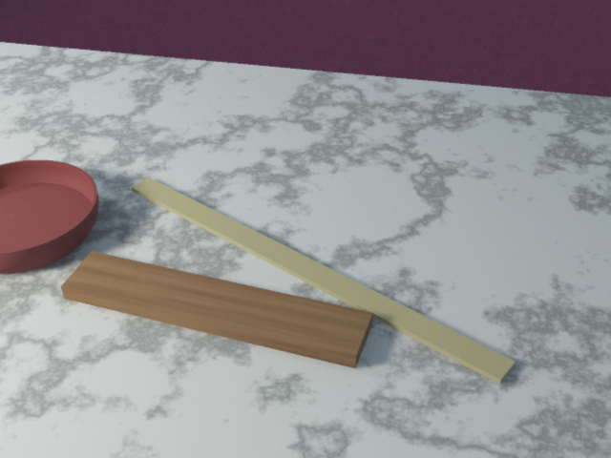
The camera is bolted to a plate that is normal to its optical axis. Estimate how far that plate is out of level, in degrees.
53 degrees

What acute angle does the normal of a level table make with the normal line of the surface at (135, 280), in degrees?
0 degrees

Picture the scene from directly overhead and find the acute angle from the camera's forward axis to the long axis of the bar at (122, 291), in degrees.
71 degrees

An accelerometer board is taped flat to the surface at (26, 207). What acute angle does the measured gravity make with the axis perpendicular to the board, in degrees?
0 degrees

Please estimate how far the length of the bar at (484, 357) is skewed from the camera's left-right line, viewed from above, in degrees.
39 degrees

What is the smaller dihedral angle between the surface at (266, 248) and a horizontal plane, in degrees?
0 degrees

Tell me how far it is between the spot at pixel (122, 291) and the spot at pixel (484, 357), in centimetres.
20 centimetres

